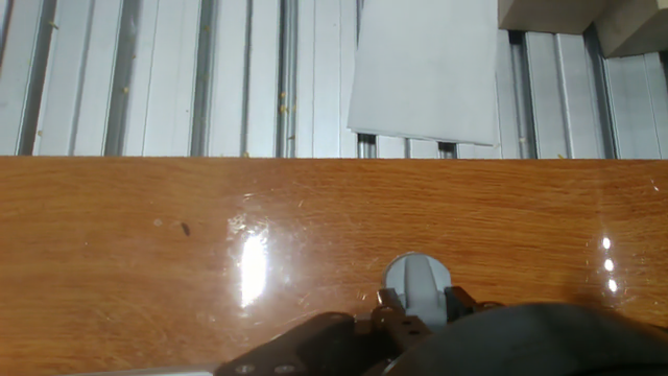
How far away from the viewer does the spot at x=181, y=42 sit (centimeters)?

~28.2 cm

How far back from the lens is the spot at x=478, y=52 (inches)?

~11.3 in

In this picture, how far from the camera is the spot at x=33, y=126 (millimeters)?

~268 mm

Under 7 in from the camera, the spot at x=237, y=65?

No

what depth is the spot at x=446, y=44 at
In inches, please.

~11.3 in

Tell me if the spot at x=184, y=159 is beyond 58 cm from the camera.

No

